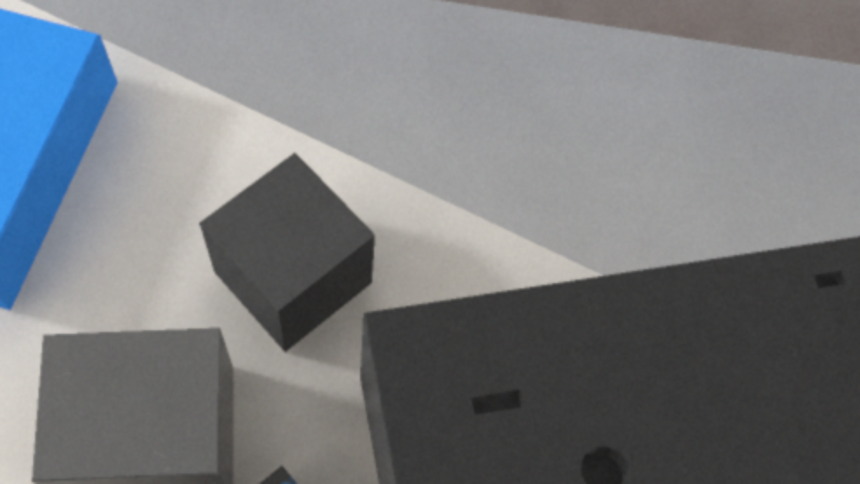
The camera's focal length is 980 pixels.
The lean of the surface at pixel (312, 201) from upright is 90°.
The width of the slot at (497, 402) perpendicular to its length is 0.5 cm.
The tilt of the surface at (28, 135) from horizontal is 0°.
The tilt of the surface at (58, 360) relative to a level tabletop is 0°.
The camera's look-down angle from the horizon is 64°.
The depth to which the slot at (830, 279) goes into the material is 0.4 cm.
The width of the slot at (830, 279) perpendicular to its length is 0.4 cm.
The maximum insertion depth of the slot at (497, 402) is 0.4 cm.
